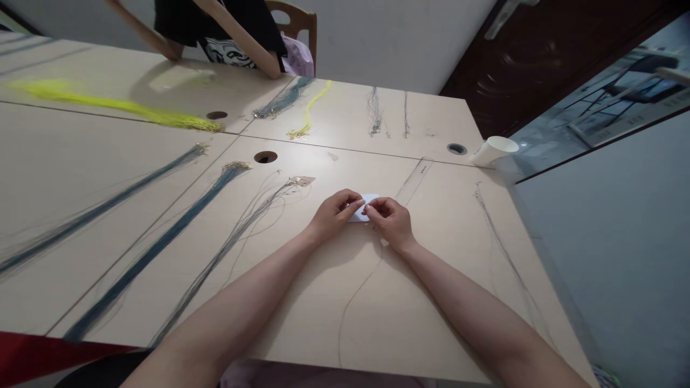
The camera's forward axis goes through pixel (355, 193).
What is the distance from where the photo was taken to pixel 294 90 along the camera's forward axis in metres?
0.602

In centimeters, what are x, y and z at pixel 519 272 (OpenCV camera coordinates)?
(30.1, 19.2, 31.2)

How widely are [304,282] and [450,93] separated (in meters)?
2.045

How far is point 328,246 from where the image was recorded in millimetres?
302

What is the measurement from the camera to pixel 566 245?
50.69 inches

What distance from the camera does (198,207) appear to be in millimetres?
322

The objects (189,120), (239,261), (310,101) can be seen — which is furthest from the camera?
(310,101)

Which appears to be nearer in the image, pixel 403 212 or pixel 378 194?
pixel 403 212

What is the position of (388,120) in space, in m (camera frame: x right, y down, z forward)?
(0.106, -0.317, 0.557)

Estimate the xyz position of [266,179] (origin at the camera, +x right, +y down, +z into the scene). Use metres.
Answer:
(-0.196, -0.041, 0.375)

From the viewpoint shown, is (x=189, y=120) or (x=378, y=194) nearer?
(x=378, y=194)

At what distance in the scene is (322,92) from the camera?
2.038 feet

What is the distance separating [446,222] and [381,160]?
24.7 cm

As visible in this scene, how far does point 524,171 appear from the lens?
1714mm

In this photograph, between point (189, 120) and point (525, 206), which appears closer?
point (189, 120)

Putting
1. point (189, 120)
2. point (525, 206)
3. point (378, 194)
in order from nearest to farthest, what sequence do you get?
point (378, 194) → point (189, 120) → point (525, 206)

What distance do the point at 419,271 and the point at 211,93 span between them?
0.839 m

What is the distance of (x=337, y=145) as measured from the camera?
461mm

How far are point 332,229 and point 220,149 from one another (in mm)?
394

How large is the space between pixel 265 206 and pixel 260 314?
0.712 feet

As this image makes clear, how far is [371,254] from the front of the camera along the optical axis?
301 millimetres

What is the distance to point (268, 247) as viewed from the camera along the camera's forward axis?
0.965 feet

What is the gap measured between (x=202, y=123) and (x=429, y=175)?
61.8 centimetres
